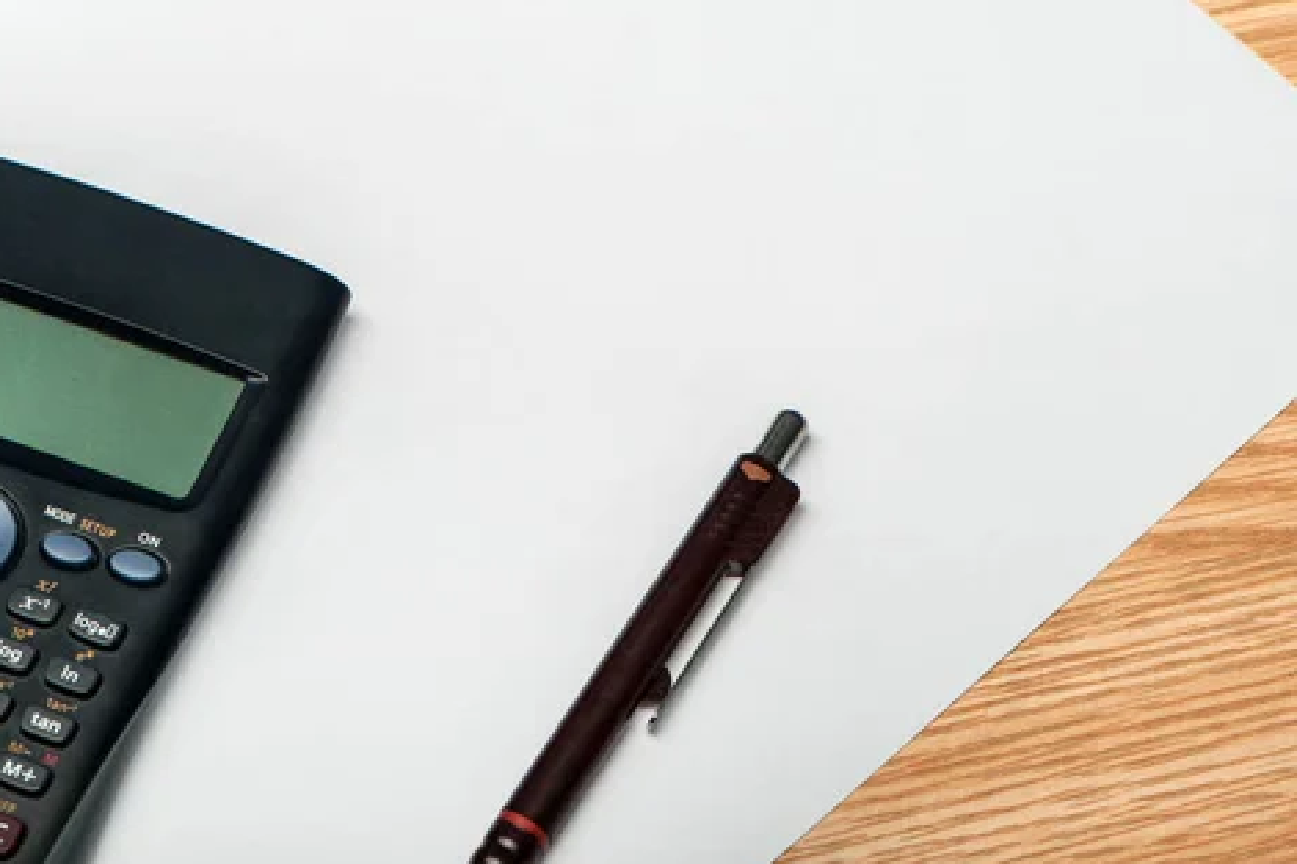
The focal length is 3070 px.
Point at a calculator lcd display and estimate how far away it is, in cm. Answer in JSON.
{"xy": [45, 382], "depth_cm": 54.5}
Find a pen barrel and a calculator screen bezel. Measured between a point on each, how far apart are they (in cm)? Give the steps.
Pen barrel: at (652, 639), depth ≈ 53.5 cm
Calculator screen bezel: at (12, 448), depth ≈ 54.0 cm
Offset across the image ≈ 11.7 cm
Depth offset = 54.0 − 53.5 = 0.5 cm
Distance = √(offset across the image² + depth offset²) = √(11.7² + 0.5²) = 11.7 cm
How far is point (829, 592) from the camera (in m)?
0.548
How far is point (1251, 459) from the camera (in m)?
0.561
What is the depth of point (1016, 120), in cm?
59.0
